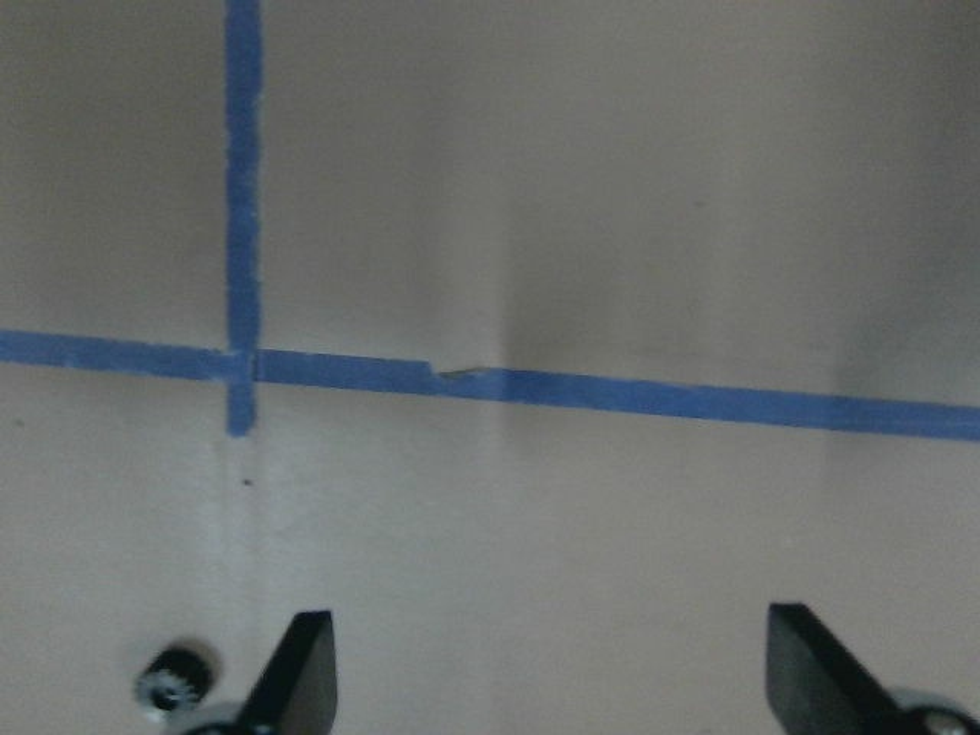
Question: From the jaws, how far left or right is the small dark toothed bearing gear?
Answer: 11.3 centimetres left

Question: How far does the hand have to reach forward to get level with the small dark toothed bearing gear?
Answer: 5.9 centimetres

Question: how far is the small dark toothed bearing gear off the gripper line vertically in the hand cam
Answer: 4.9 centimetres down

